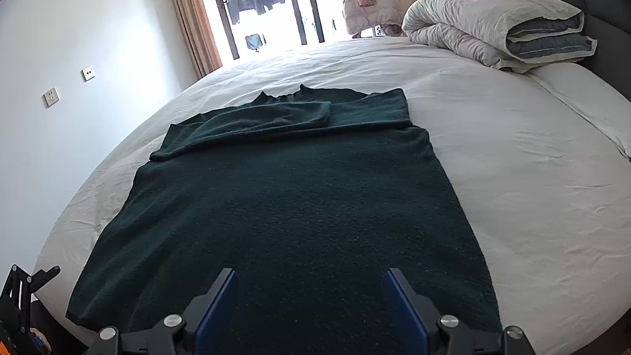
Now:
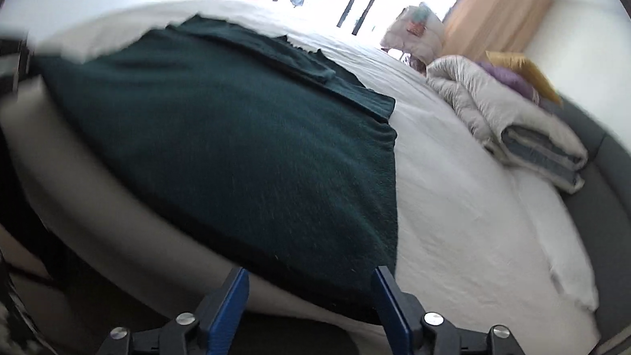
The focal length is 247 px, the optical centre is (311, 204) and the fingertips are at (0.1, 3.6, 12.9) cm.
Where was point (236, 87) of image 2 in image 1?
[245, 195]
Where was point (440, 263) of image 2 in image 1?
[541, 259]
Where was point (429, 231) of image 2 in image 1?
[517, 230]
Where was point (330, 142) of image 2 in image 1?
[371, 196]
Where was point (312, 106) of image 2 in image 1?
[330, 161]
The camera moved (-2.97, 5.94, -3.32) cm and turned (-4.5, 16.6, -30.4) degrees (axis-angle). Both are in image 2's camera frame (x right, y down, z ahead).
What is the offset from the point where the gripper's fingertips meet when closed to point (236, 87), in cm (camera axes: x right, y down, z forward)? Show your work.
Match in image 1: (245, 195)
Lens distortion: too large to triangulate
Depth by eye ≈ 26.8 cm
Right of the camera ≈ -9.2 cm
Down from the camera ≈ -14.3 cm
From the fingertips = (right, down, depth) − fingertips = (-9.2, -14.3, 26.8) − (0.1, 3.6, 12.9) = (-9.3, -17.9, 13.9) cm
Between the fingers? no
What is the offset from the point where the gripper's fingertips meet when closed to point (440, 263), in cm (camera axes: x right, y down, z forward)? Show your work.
Match in image 1: (541, 259)
Lens distortion: too large to triangulate
Depth by eye ≈ 23.5 cm
Right of the camera ≈ 14.0 cm
Down from the camera ≈ 6.3 cm
From the fingertips = (right, down, depth) − fingertips = (14.0, 6.3, 23.5) − (0.1, 3.6, 12.9) = (13.9, 2.7, 10.6) cm
Between the fingers? no
